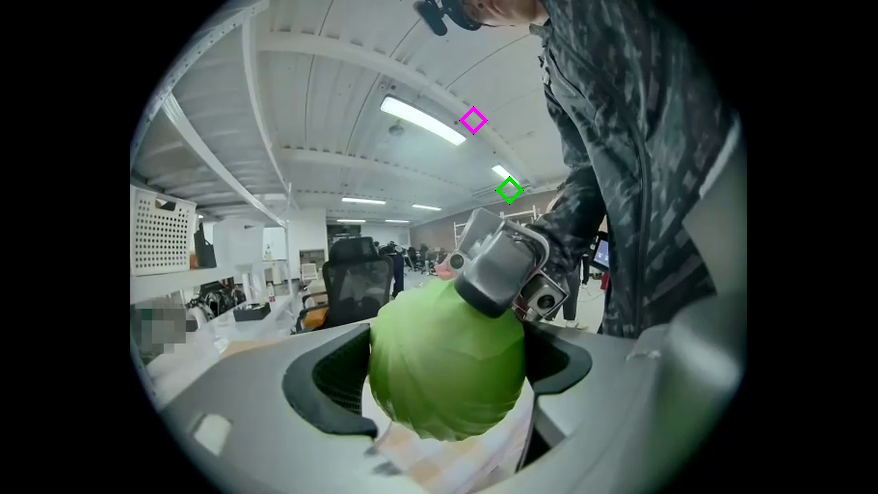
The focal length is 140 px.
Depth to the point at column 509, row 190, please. It's about 3.92 m away.
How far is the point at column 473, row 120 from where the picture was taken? 1.53 m.
